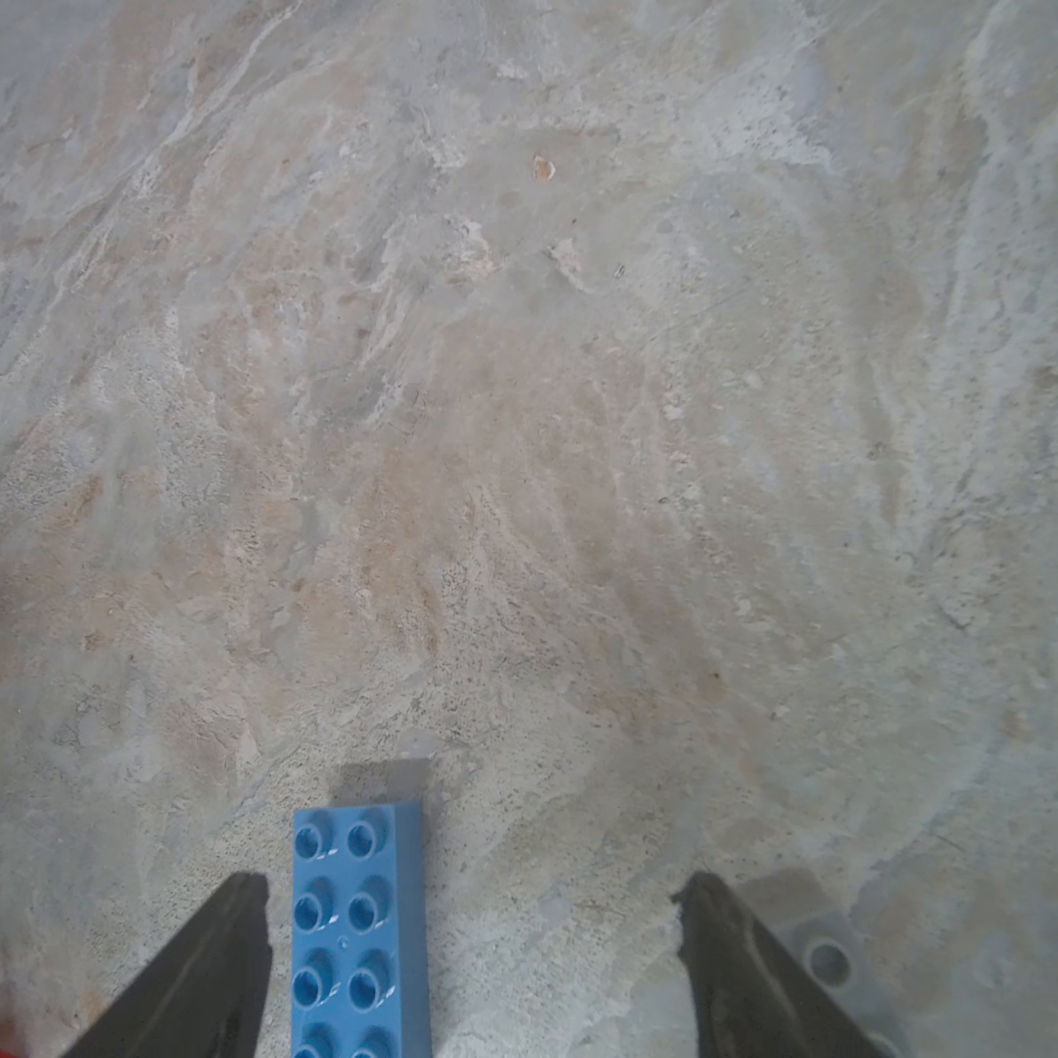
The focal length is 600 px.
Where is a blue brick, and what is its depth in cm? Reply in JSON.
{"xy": [361, 956], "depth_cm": 15.5}
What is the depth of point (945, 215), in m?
0.174
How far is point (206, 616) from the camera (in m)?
0.223
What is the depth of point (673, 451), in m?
0.182
